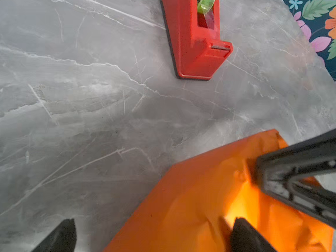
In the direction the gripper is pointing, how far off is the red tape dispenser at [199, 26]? 23.0 centimeters
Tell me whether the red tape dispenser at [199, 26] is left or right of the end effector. Right
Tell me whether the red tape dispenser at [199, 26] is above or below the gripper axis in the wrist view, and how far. Up: 7.0 centimeters
